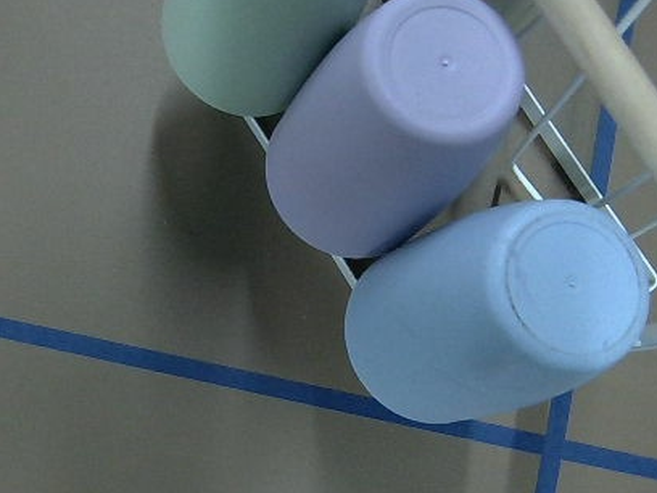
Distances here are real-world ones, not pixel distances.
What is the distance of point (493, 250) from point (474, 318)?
0.02 meters

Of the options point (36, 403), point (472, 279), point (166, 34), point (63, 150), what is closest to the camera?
point (472, 279)

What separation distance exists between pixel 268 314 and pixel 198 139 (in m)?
0.10

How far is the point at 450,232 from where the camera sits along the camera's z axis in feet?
0.84

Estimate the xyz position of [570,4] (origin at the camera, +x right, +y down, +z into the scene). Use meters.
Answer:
(0.070, -0.071, 0.231)

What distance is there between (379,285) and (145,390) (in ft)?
0.47

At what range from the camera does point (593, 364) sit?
0.22 metres

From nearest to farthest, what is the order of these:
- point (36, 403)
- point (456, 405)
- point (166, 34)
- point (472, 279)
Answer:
point (472, 279), point (456, 405), point (166, 34), point (36, 403)

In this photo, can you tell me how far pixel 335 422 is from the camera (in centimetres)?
36.7

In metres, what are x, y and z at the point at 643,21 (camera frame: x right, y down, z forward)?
(0.168, -0.120, 0.428)

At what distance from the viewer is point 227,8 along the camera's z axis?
0.850ft

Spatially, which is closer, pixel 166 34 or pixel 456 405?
pixel 456 405

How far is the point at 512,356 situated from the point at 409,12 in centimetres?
11.0

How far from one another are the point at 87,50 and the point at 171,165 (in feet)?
0.25

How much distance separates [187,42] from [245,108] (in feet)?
0.13

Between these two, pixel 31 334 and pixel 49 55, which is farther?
pixel 49 55

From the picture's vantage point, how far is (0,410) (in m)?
0.35

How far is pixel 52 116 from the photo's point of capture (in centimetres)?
38.0

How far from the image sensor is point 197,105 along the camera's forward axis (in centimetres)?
39.0

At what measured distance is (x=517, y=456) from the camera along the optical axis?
37.5 centimetres

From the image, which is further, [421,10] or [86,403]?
[86,403]

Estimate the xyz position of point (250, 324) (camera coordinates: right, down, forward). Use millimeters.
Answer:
(-39, 39, 372)

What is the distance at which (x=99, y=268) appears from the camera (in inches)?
14.49
